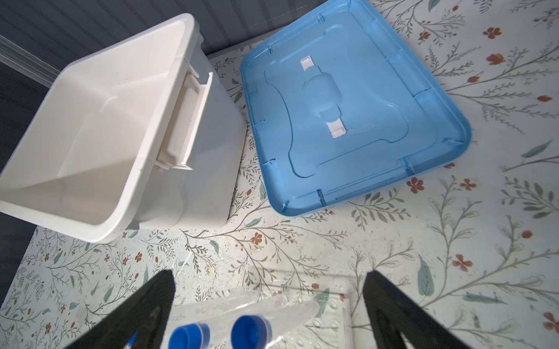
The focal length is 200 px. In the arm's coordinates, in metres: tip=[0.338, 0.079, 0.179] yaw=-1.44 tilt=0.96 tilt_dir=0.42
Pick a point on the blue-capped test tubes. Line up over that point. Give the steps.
Blue-capped test tubes: at (251, 329)
Where the gripper would land: (320, 272)
Gap right in the picture ~ -0.012 m
Gap up in the picture ~ -0.021 m
Picture right, in the arm's axes = (cos(yaw), sin(yaw)) = (cos(-1.44), sin(-1.44)) = (0.130, -0.991)
Picture up, in the arm's axes = (-sin(yaw), cos(yaw)) = (0.991, 0.130)
Move = gap right * picture right + gap up * picture up = -0.012 * (0.130, -0.991) + (-0.021) * (0.991, 0.130) = (-0.022, 0.009) m
New position = tip + move = (0.338, 0.079) + (-0.022, 0.009) = (0.316, 0.088) m
Distance to move = sqrt((-0.022)**2 + 0.009**2) = 0.024 m
Lined up before moving (within 0.02 m)? 0.024 >= 0.02, so no
